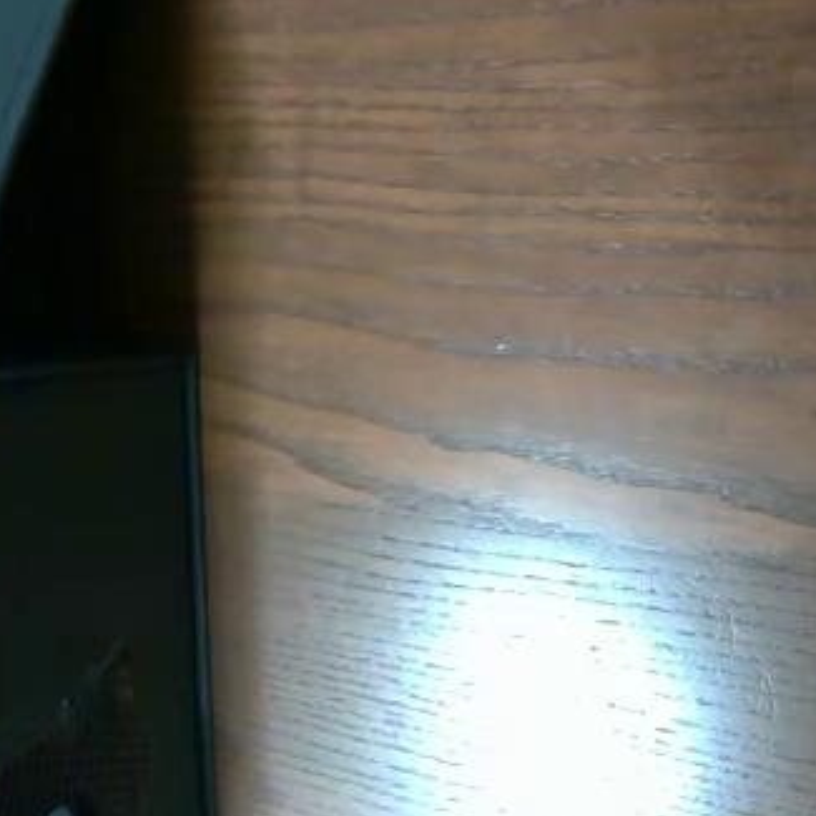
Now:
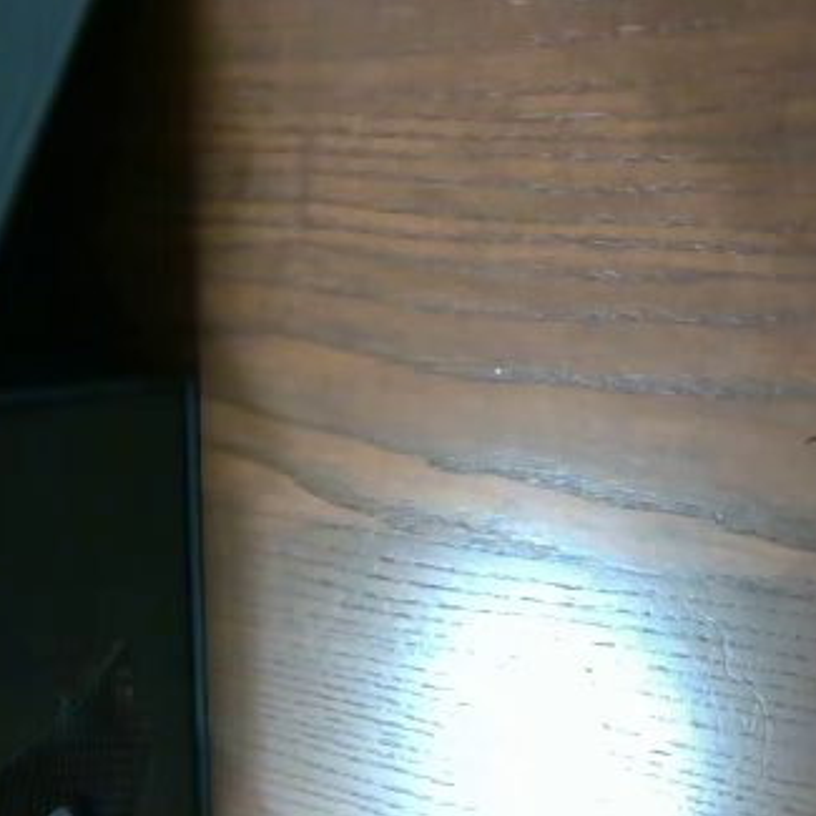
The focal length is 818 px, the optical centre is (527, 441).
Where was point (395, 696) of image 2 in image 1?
[399, 676]
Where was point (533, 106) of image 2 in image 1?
[535, 76]
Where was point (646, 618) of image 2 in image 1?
[651, 596]
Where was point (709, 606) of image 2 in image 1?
[714, 583]
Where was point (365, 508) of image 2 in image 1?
[367, 487]
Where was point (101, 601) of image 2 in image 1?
[103, 581]
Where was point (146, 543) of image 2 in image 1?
[148, 523]
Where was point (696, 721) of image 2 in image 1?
[702, 699]
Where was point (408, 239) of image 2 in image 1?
[408, 214]
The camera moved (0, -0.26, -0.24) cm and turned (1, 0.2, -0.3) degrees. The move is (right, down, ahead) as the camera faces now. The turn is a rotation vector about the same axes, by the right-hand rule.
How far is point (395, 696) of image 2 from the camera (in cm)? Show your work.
Match in image 1: (399, 676)
Lens distortion: small
Corrected for the turn = (399, 676) rotated by (-1, -0.2, 0.3) degrees = (394, 691)
Disparity in y = 691 - 696 = -5 px, too small to triangulate
Depth ≈ 24.8 cm
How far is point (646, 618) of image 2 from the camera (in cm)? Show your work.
Match in image 1: (651, 596)
Lens distortion: small
Corrected for the turn = (651, 596) rotated by (-1, -0.2, 0.3) degrees = (648, 611)
Disparity in y = 611 - 618 = -7 px, too small to triangulate
Depth ≈ 21.9 cm
